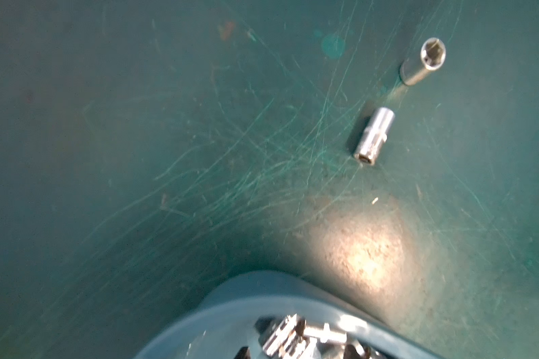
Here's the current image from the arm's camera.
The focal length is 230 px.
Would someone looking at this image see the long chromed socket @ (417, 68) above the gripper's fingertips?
Yes.
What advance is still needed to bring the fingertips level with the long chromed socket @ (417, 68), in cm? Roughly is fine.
8cm along the approach axis.
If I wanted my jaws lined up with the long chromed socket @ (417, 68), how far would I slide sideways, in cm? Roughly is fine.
Should be 6cm right.
